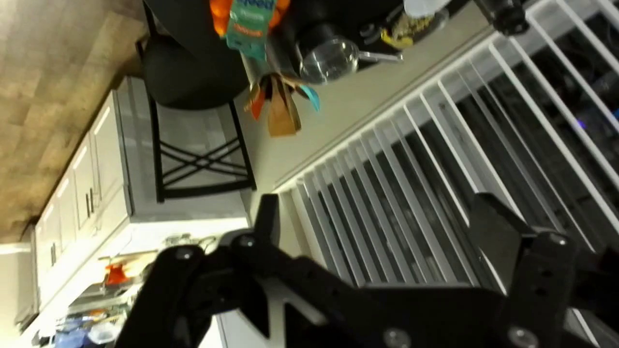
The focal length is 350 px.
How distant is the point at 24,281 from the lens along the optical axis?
2966 mm

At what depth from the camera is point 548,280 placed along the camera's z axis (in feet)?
0.296

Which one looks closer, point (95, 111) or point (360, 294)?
point (360, 294)

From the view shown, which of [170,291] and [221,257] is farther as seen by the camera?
[221,257]

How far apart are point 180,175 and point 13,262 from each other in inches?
96.51

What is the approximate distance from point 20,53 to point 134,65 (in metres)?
0.452

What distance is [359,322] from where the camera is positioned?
73 millimetres

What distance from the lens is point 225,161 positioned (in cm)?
173.4

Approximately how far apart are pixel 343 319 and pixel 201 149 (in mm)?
1798

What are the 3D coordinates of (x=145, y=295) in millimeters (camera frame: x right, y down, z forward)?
(-43, 31, 91)

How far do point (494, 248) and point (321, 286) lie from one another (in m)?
0.089

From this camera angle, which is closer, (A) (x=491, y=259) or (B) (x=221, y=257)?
(B) (x=221, y=257)

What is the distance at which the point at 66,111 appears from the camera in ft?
6.410

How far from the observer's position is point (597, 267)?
0.113 metres

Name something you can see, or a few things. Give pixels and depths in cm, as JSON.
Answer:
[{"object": "black chair", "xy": [198, 165], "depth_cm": 169.4}]

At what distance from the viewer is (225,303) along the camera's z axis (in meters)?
0.115

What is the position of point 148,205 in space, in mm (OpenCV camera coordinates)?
(-743, 142, 1616)

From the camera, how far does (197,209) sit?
171.0 centimetres
